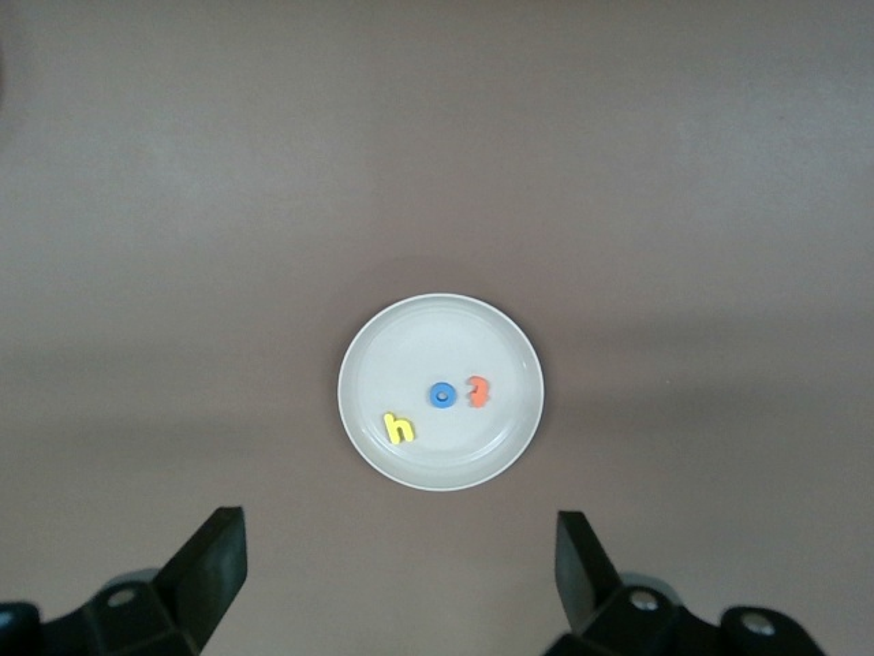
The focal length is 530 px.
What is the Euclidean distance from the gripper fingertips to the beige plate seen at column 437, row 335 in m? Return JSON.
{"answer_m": 0.361}

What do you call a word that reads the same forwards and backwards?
A palindrome

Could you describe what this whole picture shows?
A round white plate sits on a plain greyish-brown surface, holding three small colourful pieces shaped like characters: a yellow one, a blue one and an orange-red one. Two dark gripper fingers reach in from the bottom corners of the view.

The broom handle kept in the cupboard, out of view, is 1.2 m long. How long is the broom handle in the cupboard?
The broom handle is 1.2 m long.

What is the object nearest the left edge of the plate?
A yellow letter h

